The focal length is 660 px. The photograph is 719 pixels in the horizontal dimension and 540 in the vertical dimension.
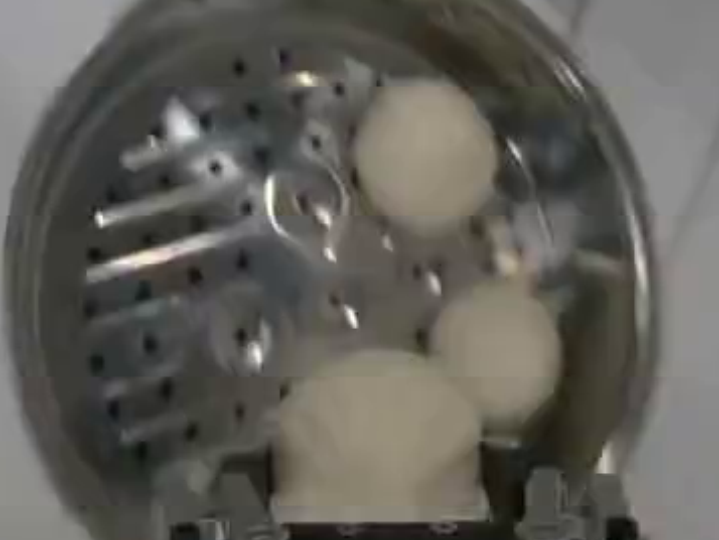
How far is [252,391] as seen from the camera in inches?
12.44

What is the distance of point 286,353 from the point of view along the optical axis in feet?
1.06

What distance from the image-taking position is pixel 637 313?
33.0 centimetres

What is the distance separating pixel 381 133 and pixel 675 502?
36.0 cm

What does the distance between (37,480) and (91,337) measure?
17.9 centimetres

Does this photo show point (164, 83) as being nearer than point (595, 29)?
Yes

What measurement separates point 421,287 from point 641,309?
0.11m

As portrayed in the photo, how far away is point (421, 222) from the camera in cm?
33.2

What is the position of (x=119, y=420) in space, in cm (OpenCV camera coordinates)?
(-10.8, 6.7, 28.9)

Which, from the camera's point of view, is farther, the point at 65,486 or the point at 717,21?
the point at 717,21

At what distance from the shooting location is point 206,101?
0.32 m

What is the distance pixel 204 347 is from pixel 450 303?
129mm

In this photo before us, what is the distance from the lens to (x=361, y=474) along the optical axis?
18.4 cm

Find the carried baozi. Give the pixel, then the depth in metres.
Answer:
(375,442), 0.189 metres

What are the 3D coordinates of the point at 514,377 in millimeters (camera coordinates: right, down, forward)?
(77, 54, 326)

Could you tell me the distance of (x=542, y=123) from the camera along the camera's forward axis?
0.35 meters

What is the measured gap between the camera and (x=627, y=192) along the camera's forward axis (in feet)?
1.08

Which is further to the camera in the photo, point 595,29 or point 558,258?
point 595,29
